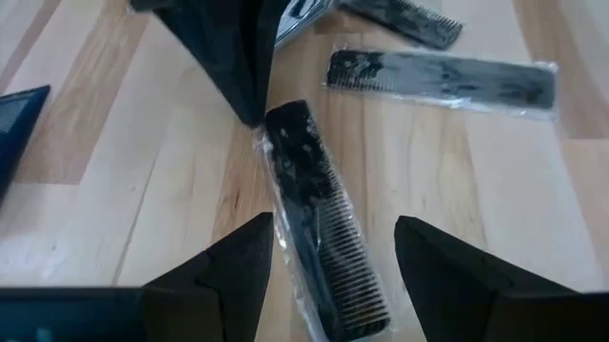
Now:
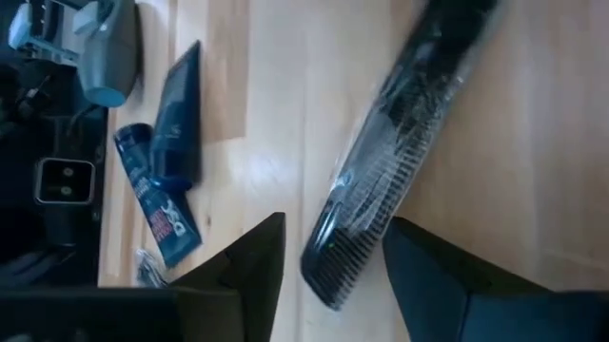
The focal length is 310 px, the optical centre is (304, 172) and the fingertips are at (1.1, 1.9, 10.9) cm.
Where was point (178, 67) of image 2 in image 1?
[11, 100]
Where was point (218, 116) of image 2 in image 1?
[48, 158]
